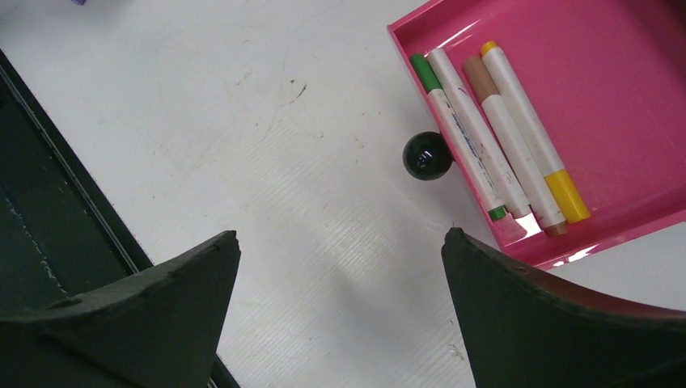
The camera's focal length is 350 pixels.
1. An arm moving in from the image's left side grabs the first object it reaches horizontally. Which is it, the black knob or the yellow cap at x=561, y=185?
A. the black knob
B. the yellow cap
A
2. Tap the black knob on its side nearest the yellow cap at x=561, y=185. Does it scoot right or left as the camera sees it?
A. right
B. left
B
